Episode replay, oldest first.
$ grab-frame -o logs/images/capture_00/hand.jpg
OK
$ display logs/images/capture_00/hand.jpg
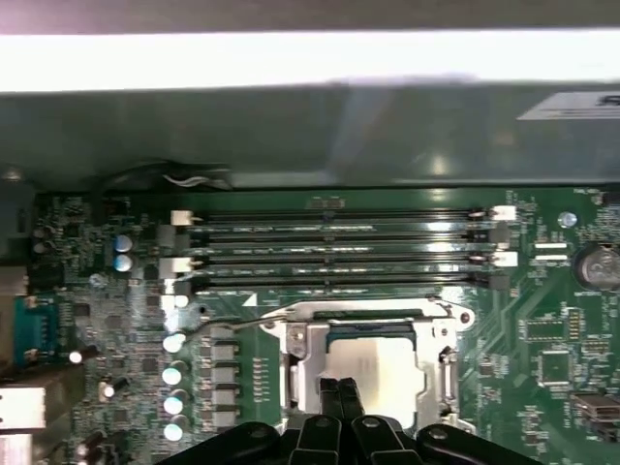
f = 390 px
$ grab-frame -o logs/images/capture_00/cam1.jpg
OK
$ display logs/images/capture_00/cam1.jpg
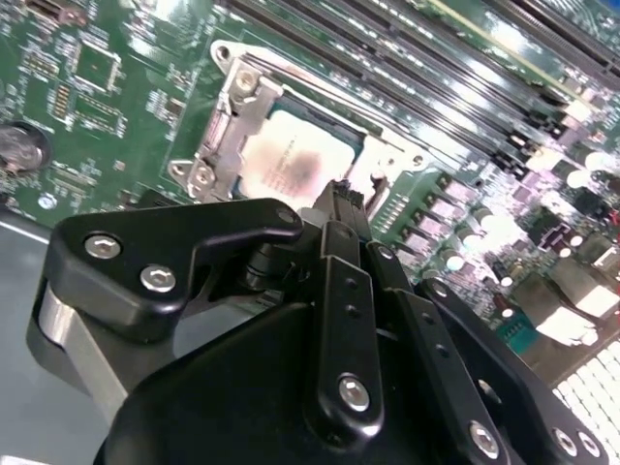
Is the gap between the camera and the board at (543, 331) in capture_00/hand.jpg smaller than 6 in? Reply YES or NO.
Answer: NO
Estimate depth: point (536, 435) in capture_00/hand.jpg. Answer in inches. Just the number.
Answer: 7.3
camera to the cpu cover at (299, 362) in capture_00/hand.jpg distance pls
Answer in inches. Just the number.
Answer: 7.0
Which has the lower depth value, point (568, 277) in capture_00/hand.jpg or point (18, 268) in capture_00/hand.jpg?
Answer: point (18, 268) in capture_00/hand.jpg
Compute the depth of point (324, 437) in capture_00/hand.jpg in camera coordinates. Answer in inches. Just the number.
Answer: 4.0
